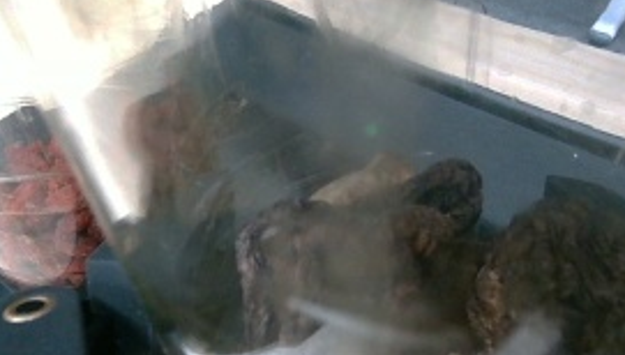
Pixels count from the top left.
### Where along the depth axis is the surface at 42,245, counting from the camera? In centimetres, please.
The camera is 12.8 centimetres from the surface at 42,245.

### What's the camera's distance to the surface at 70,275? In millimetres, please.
Somewhere near 126 millimetres.

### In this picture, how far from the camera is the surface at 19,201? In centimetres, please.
That's 12.0 centimetres.

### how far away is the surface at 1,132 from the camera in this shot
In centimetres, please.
The depth is 11.2 centimetres.

